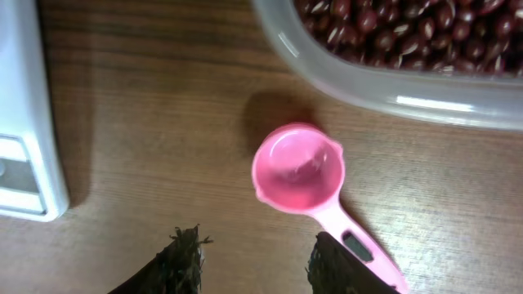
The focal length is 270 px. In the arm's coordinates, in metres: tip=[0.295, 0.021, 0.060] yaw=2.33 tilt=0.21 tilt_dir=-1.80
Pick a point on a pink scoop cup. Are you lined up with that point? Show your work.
Pink scoop cup: pixel (298, 164)
Spot straight below the gripper: (270, 186)
Gap right in the image ≈ 0.015 m
Gap up in the image ≈ 0.009 m
Image right, in the arm's axes = (cos(yaw), sin(yaw)) = (cos(2.33), sin(2.33)) = (-0.688, 0.725)
Image up, in the arm's axes = (-sin(yaw), cos(yaw)) = (-0.725, -0.688)
Move = gap right * image right + gap up * image up = 0.015 * (-0.688, 0.725) + 0.009 * (-0.725, -0.688) = (-0.017, 0.005) m
New position = tip + move = (0.295, 0.021) + (-0.017, 0.005) = (0.278, 0.026) m
Distance to move = sqrt((-0.017)^2 + 0.005^2) = 0.018 m
Lined up (within 0.02 m)? 0.018 < 0.02, so yes
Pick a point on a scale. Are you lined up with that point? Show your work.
Scale: pixel (33, 191)
Spot straight below the gripper: (270, 186)
Gap right in the image ≈ -0.152 m
Gap up in the image ≈ -0.013 m
Image right, in the arm's axes = (cos(yaw), sin(yaw)) = (cos(2.33), sin(2.33)) = (-0.688, 0.725)
Image up, in the arm's axes = (-sin(yaw), cos(yaw)) = (-0.725, -0.688)
Move = gap right * image right + gap up * image up = -0.152 * (-0.688, 0.725) + (-0.013) * (-0.725, -0.688) = (0.114, -0.101) m
New position = tip + move = (0.295, 0.021) + (0.114, -0.101) = (0.409, -0.080) m
Distance to move = sqrt(0.114^2 + (-0.101)^2) = 0.152 m
Lined up (within 0.02 m)? 0.152 >= 0.02, so no
